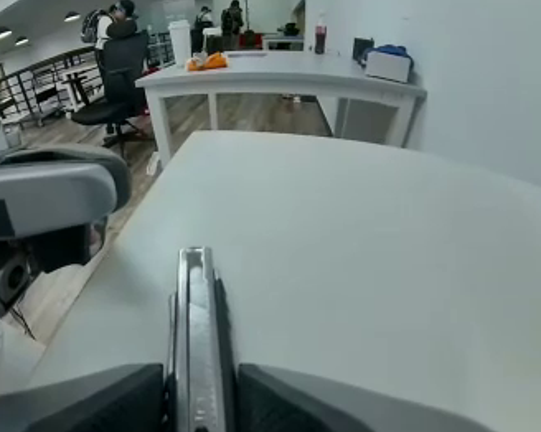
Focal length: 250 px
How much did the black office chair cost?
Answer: I can't tell the chair's price from a photo.
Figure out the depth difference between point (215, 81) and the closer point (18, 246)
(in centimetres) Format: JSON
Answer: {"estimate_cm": 66.4}
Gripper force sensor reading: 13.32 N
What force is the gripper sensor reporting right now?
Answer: 13.32 N
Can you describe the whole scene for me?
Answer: In the foreground, dark gripper fingers hold a slim silvery object above a mostly empty white tabletop, with a grey and black device at the left edge. Behind it is another white table with a few items on it, including an orange item and a dark bottle, next to a black office chair. Some people are visible at the back of the room, which has a wood-look floor and white walls.
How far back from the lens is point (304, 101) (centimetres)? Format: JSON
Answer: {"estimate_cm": 341.8}
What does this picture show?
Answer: A gripper holds a long, shiny metallic object over a white table, with another white table, an office chair and some people in the background.
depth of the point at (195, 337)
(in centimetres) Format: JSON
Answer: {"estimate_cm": 10.0}
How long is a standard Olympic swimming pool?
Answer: An Olympic swimming pool is 50 metres long.
